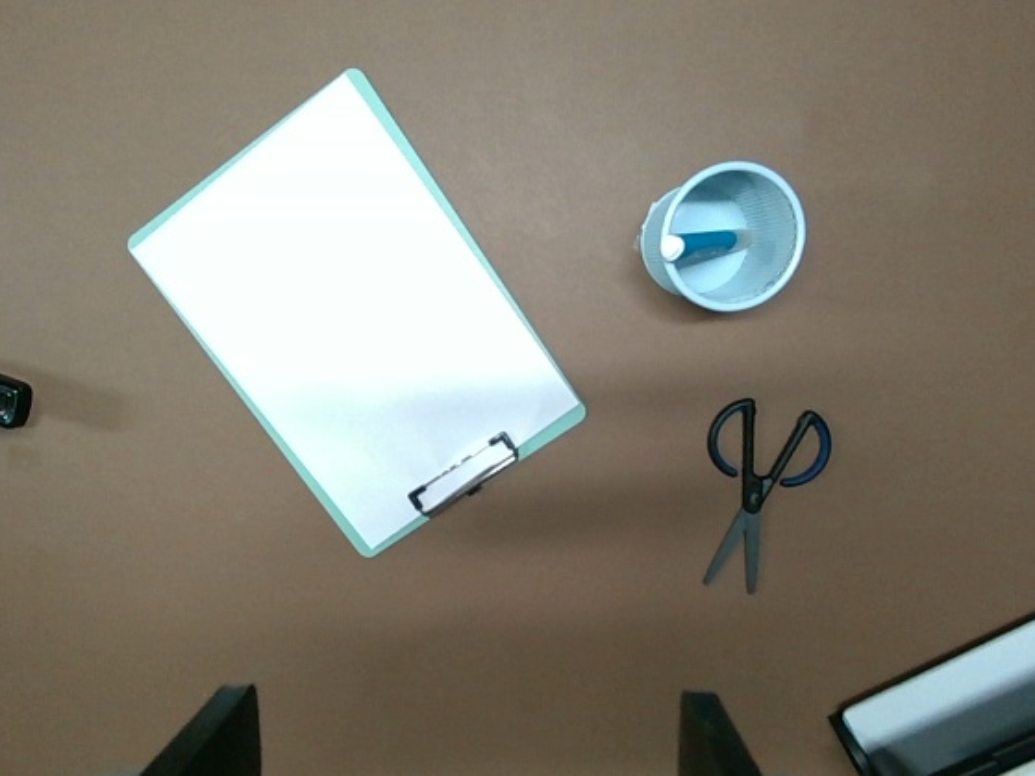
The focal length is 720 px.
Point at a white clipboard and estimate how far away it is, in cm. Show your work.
Position in the image: (319, 263)
Edge pixels: (241, 155), (466, 492)
Apparent size = √((466 − 241)² + (492 − 155)²) = 405 px
Physical size ≈ 30.5 cm
Depth = focal length × physical size / apparent size = 720 × 30.5 / 405 = 54.2 cm
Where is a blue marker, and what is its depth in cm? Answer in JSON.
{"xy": [700, 245], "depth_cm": 48.3}
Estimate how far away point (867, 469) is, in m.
0.57
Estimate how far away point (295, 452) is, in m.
0.58
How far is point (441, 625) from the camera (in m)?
0.61
